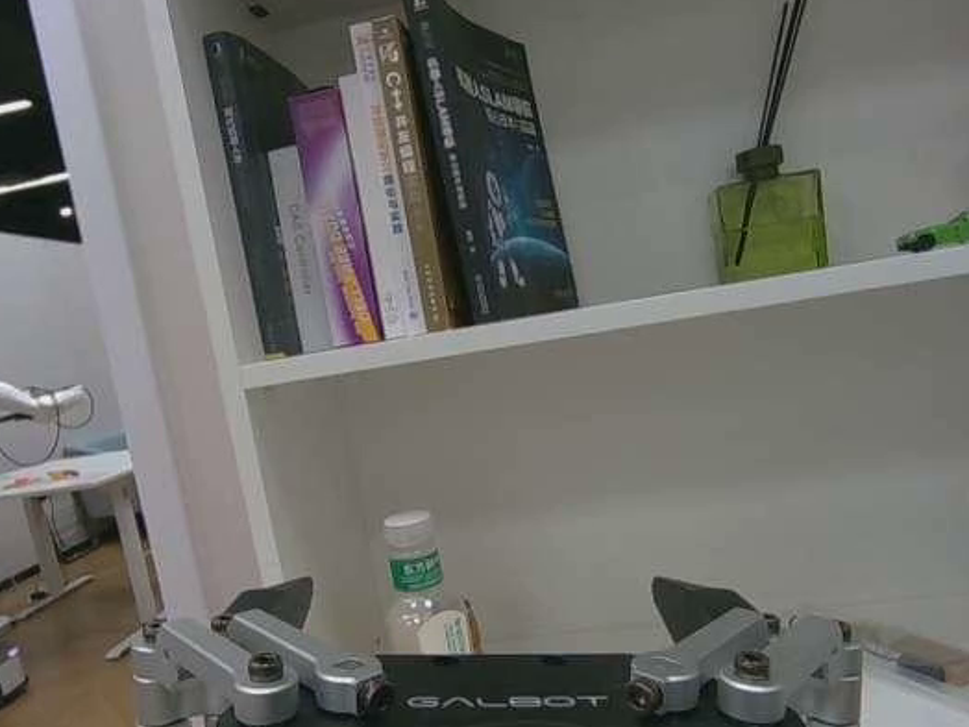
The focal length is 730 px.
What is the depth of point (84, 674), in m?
2.872
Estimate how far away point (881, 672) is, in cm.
61.1
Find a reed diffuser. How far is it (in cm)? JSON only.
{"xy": [770, 219], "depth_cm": 67.1}
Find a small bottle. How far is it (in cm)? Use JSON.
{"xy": [429, 622], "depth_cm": 57.3}
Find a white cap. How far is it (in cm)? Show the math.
Location: (409, 529)
Opposite edges: (386, 532), (432, 526)
Size in the image = √((432 - 386)² + (532 - 526)²) = 46 px
True size ≈ 3.7 cm
Depth = focal length × true size / size in the image = 730 × 3.7 / 46 = 58.7 cm
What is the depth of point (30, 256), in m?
4.926
